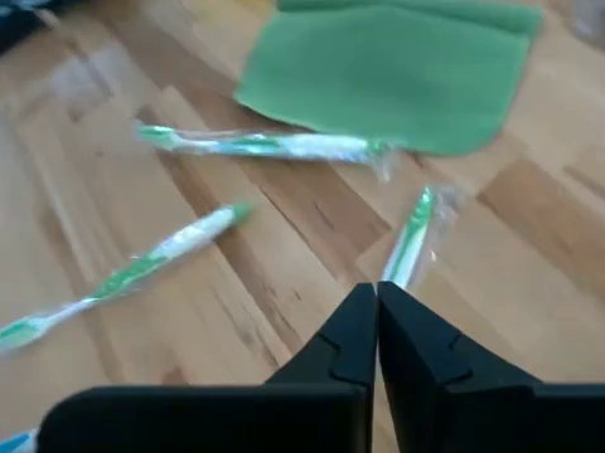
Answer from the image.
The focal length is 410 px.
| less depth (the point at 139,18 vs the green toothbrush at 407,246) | green toothbrush at 407,246 |
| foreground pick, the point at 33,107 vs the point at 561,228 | point at 561,228 |
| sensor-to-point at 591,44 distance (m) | 0.227 |
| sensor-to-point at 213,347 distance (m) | 0.236 |
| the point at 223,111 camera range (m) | 0.312 |
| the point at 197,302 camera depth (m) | 0.252 |
